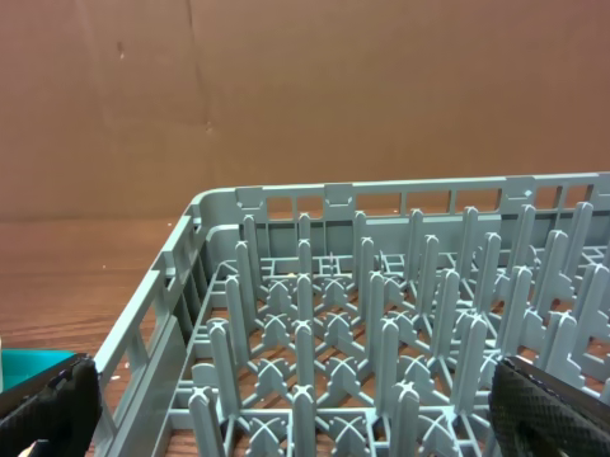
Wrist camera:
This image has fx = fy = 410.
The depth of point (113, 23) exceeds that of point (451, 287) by 197 mm.
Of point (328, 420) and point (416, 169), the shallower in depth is point (328, 420).
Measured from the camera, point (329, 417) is 281 mm away.
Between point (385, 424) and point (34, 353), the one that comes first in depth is point (385, 424).
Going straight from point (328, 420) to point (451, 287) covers 135 mm.
